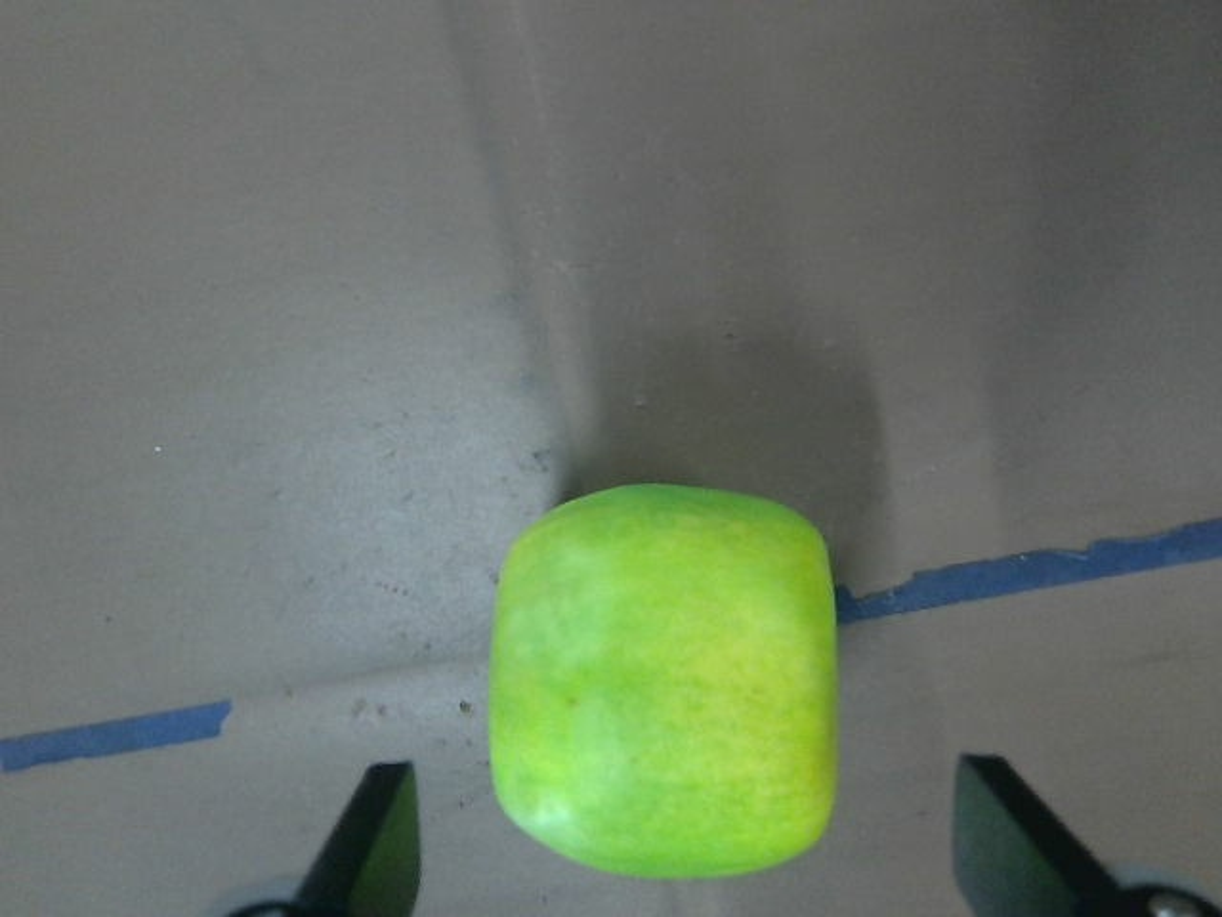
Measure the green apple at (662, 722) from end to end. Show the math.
Actual span ≈ 7.4 cm
Opposite edges: (662, 486), (662, 875)
Span in pixels = 875 − 486 = 389 px
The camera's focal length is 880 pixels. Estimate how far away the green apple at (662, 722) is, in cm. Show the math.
Distance from the camera = focal length × actual span ÷ span in pixels = 880 × 7.4 ÷ 389 = 16.7 cm
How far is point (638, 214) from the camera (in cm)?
20.0
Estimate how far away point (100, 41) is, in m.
0.197
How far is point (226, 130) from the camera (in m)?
0.201
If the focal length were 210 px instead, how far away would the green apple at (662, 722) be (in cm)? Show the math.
Distance from the camera = focal length × actual span ÷ span in pixels = 210 × 7.4 ÷ 389 = 4.0 cm
